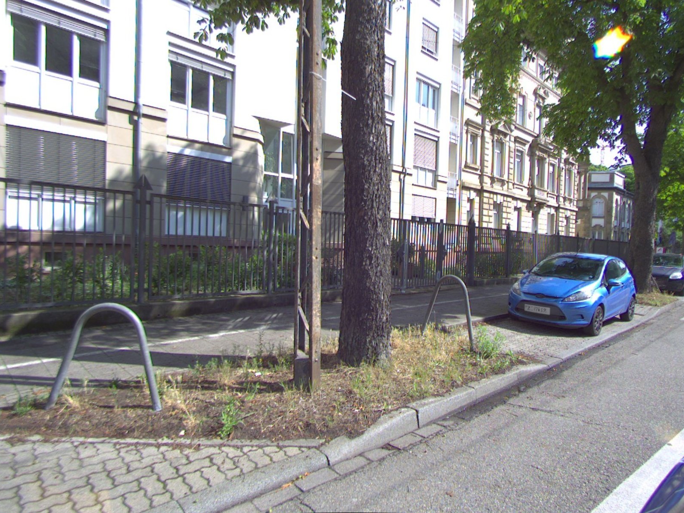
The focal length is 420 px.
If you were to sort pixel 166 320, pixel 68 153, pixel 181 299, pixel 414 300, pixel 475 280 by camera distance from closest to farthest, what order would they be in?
pixel 166 320 < pixel 181 299 < pixel 414 300 < pixel 68 153 < pixel 475 280

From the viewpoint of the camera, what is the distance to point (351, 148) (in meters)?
4.50

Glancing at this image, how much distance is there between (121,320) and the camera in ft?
21.9

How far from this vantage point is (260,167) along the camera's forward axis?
50.7 ft

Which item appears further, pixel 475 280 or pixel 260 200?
pixel 260 200

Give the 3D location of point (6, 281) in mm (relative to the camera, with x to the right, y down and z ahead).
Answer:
(-4505, 316, 5810)

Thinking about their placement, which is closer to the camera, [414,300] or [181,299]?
[181,299]

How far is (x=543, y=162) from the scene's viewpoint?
103 feet

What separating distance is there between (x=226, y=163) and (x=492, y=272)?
10309 mm

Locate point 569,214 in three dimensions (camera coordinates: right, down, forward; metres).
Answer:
(19.40, -3.41, 35.74)

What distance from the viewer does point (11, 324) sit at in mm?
5773

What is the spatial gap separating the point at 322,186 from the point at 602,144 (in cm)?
1455

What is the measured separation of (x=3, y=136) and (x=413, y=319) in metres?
10.5

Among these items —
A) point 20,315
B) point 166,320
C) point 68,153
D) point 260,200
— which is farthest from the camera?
point 260,200

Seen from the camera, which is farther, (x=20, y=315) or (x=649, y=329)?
(x=649, y=329)

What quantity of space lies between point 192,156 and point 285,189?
5845mm

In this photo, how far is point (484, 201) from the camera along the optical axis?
25.6 m

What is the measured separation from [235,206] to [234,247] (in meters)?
0.75

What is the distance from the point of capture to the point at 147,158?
12506 millimetres

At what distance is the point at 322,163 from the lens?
13.0 ft

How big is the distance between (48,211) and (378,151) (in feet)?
33.9

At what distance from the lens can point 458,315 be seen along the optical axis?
8.39 meters

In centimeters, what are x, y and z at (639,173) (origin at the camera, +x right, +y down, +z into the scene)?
(897, -241, 1256)
